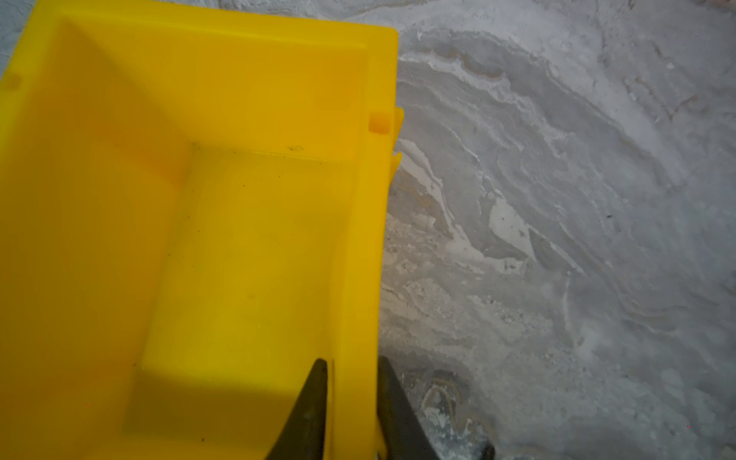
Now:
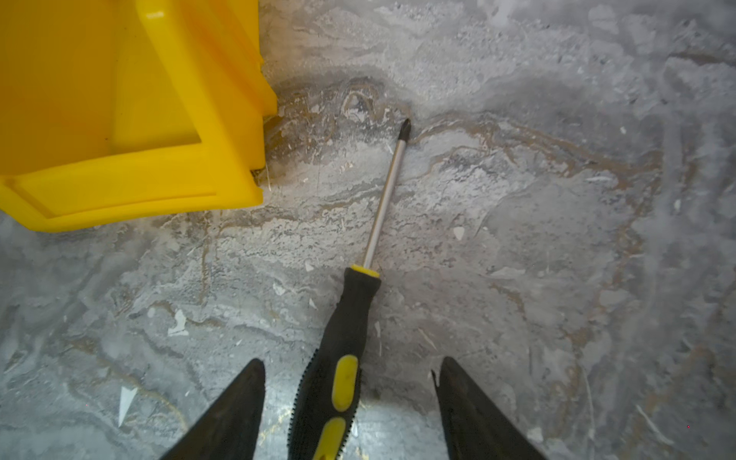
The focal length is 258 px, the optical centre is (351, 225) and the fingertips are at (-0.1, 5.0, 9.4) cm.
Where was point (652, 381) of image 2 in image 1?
out of view
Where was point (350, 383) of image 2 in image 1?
out of view
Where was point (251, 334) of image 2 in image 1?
out of view
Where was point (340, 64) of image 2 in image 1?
[426, 348]
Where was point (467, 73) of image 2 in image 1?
[551, 403]
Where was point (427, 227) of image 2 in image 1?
out of view
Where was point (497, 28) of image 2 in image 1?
[582, 361]
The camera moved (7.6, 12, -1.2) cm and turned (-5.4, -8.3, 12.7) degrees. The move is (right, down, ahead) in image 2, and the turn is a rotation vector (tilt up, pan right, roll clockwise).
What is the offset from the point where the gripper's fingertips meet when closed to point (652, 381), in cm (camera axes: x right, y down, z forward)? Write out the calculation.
Same point in image 1: out of view, so can't triangulate
Depth by eye ≈ 10.5 cm
Right of the camera ≈ 12.3 cm
Down from the camera ≈ 6.0 cm
Offset = (right, down, depth) - fingertips = (12.3, 6.0, 10.5) - (-0.1, 5.0, 9.4) = (12.4, 1.0, 1.1) cm
Between the fingers? no
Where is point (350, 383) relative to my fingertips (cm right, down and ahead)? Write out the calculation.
Same point in image 1: out of view, so can't triangulate
Depth by eye ≈ 10.5 cm
Right of the camera ≈ 0.0 cm
Down from the camera ≈ 6.1 cm
Offset = (right, down, depth) - fingertips = (0.0, 6.1, 10.5) - (-0.1, 5.0, 9.4) = (0.1, 1.1, 1.1) cm
Between the fingers? maybe
